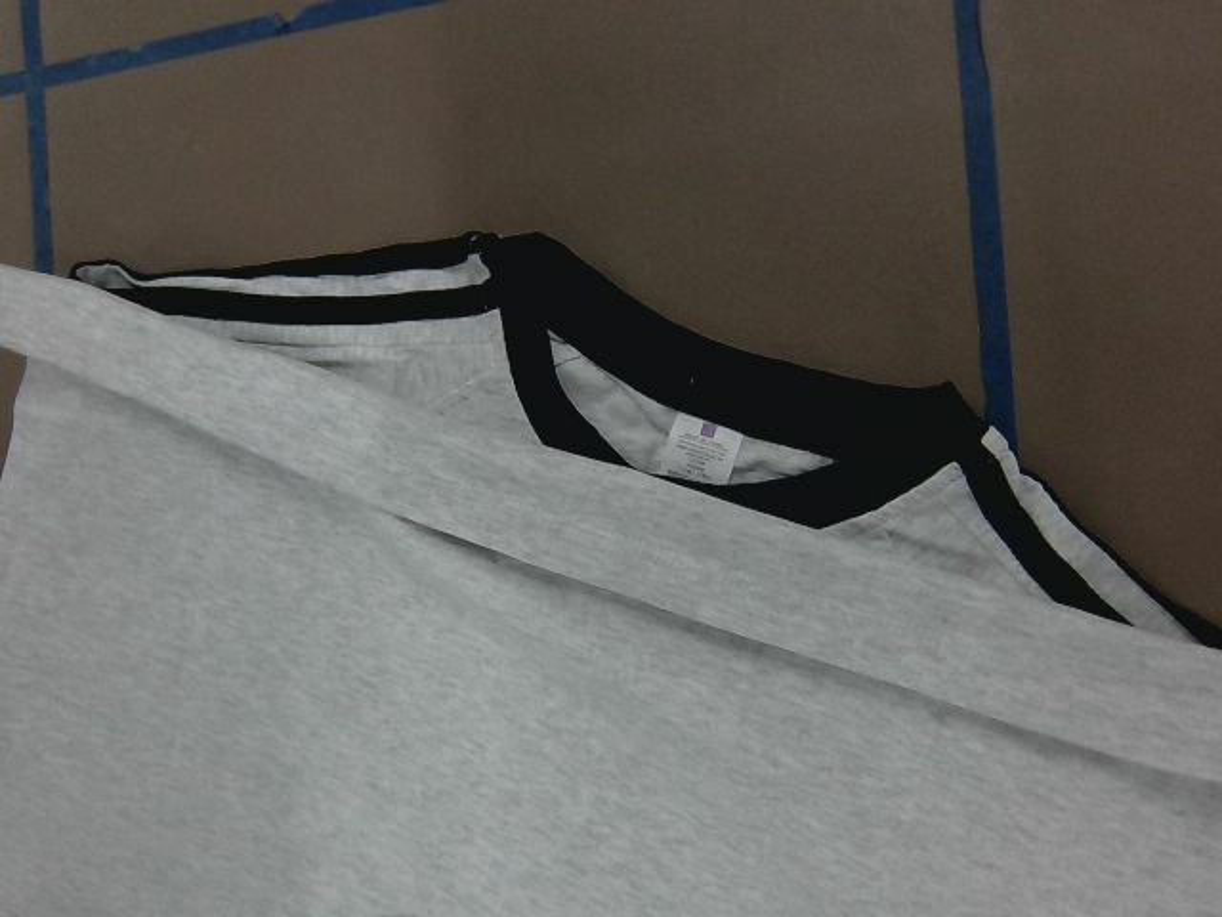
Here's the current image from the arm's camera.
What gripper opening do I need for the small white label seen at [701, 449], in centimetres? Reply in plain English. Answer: The width across the small white label seen at [701, 449] works out to 2.6 cm.
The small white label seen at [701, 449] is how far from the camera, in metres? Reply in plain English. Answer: In camera coordinates, the small white label seen at [701, 449] has a depth of 0.323 m.
